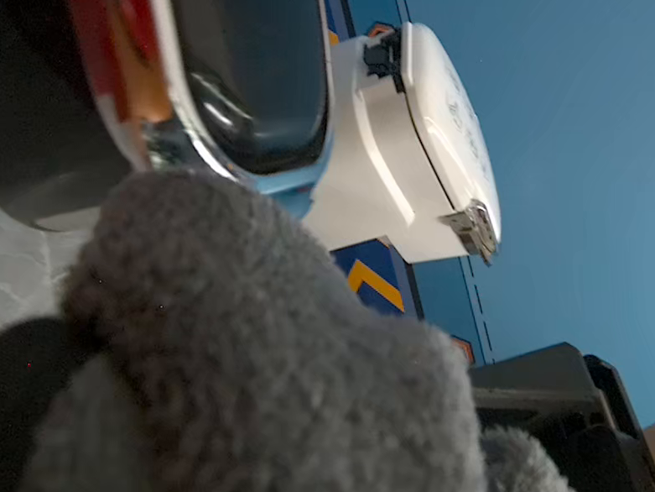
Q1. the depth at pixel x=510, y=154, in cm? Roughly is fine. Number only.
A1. 67

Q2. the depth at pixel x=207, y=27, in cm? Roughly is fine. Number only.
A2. 13

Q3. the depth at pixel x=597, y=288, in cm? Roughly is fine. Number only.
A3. 66

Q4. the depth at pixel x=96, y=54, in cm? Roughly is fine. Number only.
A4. 13

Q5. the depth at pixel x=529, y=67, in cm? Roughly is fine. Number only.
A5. 64

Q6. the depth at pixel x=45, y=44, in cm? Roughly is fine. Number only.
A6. 14

